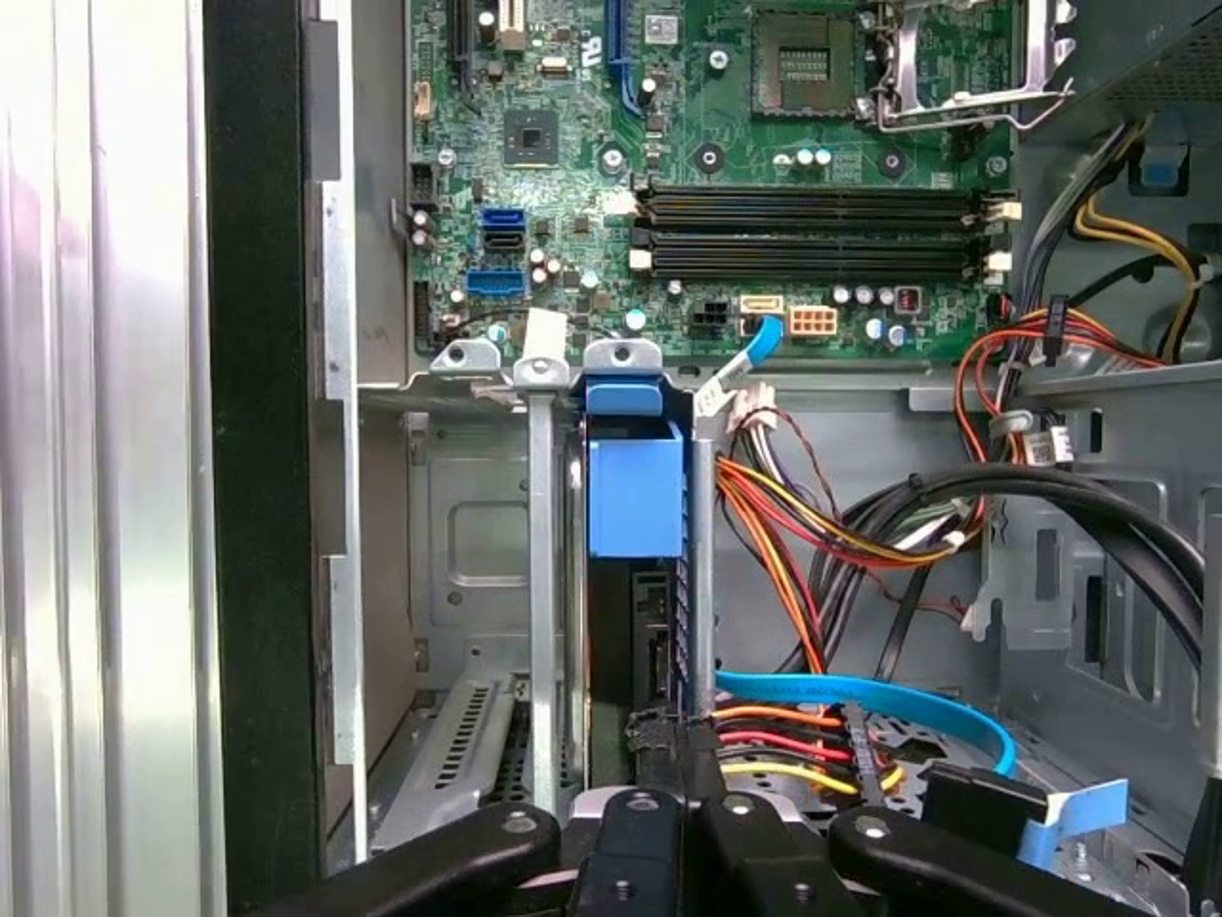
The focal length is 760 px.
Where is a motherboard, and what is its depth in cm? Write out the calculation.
Pixel: (673, 172)
Endpoints: (409, 181), (1007, 181)
Apparent size = 1007 - 409 = 598 px
Actual size ~ 24.6 cm
Distance = focal length * actual size / apparent size = 760 * 24.6 / 598 = 31.3 cm
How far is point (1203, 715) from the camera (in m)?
0.176
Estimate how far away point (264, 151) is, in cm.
14.8
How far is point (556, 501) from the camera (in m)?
0.176
